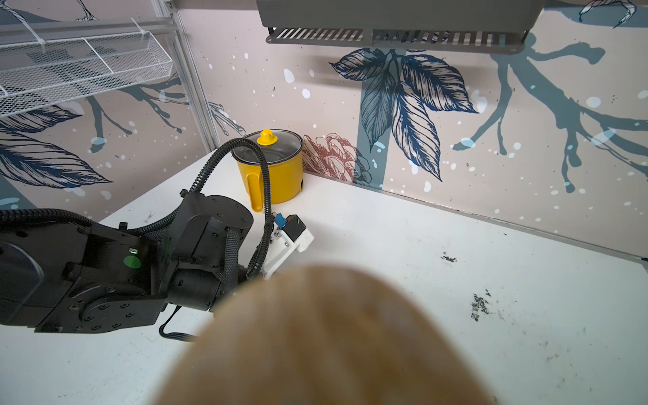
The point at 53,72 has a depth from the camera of 17.8 inches.
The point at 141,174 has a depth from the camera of 26.8 inches.
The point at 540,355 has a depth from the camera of 13.1 inches.
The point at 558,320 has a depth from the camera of 14.5 inches.
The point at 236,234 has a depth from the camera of 9.4 inches.
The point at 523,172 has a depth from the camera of 19.1 inches.
